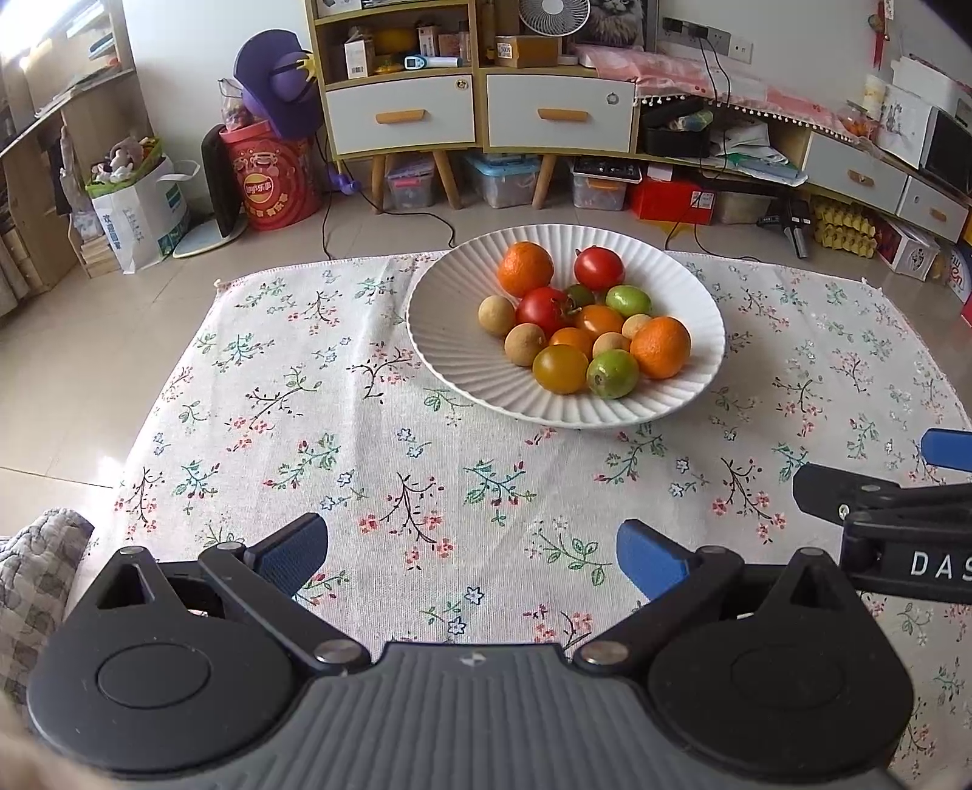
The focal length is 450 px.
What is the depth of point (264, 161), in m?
1.00
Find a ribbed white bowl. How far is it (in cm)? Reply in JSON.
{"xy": [450, 347], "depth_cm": 27.3}
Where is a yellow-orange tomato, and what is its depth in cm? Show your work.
Location: (561, 368)
Endpoints: (532, 370), (586, 370)
Size in the image = 586 − 532 = 54 px
Physical size ≈ 3.0 cm
Depth = focal length × physical size ÷ size in the image = 450 × 3.0 ÷ 54 = 25.0 cm
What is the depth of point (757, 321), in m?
0.33
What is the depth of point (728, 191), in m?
0.98
